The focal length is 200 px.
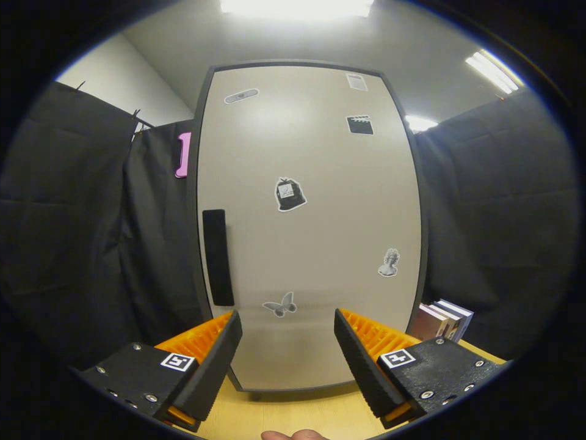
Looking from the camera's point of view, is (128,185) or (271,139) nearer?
(271,139)

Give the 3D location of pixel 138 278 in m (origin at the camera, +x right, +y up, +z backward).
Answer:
(-0.671, -0.286, -0.644)

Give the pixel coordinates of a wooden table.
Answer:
[284,412]

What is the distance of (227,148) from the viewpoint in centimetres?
23.0

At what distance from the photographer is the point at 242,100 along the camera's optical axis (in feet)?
0.774

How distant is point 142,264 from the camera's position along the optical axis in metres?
0.666

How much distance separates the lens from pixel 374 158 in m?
0.241

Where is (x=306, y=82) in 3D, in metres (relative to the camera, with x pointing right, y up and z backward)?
(0.023, 0.251, -0.244)

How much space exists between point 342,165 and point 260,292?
0.674 feet

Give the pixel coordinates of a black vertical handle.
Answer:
[217, 256]

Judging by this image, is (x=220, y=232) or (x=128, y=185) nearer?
(x=220, y=232)

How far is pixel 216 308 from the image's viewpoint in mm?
215

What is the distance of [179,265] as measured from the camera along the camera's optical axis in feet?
2.376

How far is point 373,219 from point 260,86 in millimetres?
278

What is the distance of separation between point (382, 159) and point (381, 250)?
0.453 feet

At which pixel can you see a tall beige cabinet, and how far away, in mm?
[309,219], 233 mm

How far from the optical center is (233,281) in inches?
8.76

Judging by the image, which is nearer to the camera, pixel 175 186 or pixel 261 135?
pixel 261 135

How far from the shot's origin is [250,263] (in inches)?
8.87

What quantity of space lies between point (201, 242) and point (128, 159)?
3.257 feet
